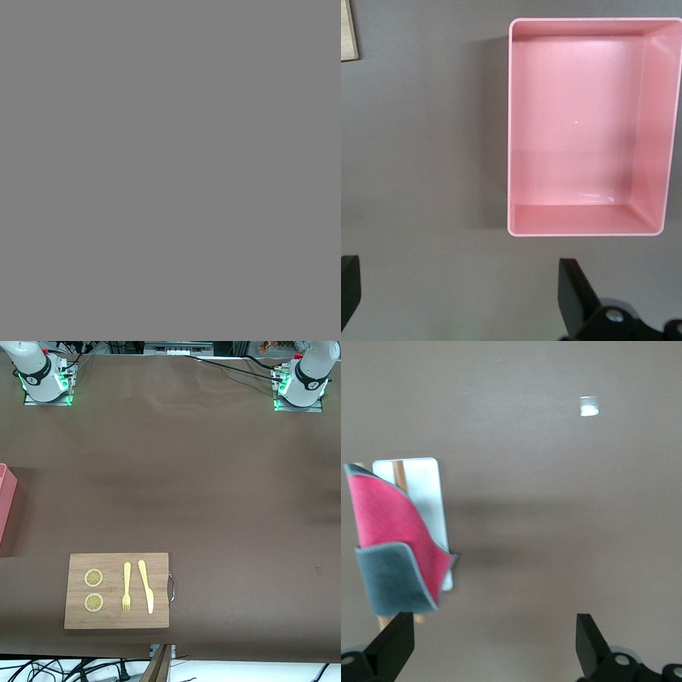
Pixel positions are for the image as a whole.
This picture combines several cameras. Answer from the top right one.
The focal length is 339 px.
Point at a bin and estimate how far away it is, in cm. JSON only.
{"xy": [596, 223], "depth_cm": 54.5}
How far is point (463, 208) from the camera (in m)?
0.617
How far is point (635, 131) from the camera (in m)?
0.583
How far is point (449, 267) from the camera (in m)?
0.642
